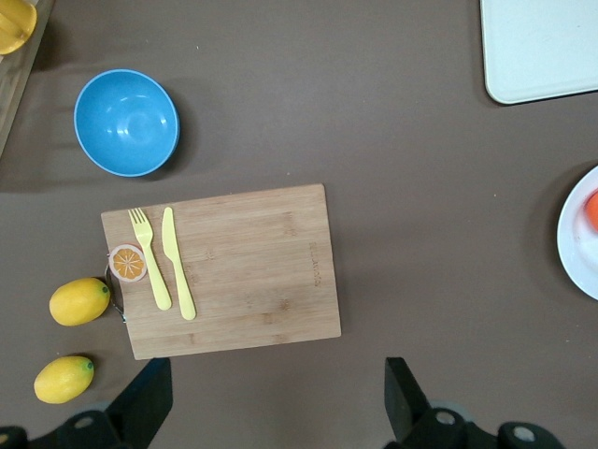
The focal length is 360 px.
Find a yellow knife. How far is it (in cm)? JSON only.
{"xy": [169, 234], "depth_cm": 53.2}
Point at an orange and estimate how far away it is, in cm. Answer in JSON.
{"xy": [125, 259], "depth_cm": 53.7}
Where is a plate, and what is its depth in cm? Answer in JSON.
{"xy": [576, 234], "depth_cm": 53.0}
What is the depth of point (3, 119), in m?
0.501
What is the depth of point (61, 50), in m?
0.503
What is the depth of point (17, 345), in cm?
58.1
